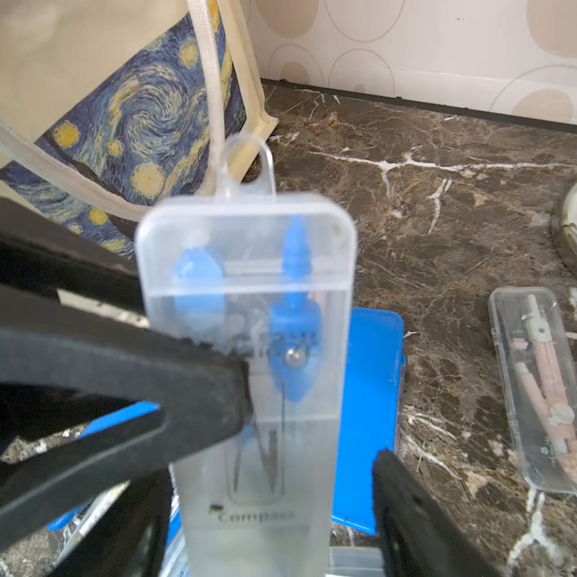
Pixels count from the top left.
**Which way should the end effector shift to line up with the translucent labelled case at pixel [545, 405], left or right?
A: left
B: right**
B

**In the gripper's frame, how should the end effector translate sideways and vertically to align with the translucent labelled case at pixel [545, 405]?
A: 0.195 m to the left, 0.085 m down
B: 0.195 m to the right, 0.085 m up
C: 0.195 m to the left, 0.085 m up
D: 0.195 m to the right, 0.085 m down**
D

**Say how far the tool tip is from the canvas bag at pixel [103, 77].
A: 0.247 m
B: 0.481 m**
A

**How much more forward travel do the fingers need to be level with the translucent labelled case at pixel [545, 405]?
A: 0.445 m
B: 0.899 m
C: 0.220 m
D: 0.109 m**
D

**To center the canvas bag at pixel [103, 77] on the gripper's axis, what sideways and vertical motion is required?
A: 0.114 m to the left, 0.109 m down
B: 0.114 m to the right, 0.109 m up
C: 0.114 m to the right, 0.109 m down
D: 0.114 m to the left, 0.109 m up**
D

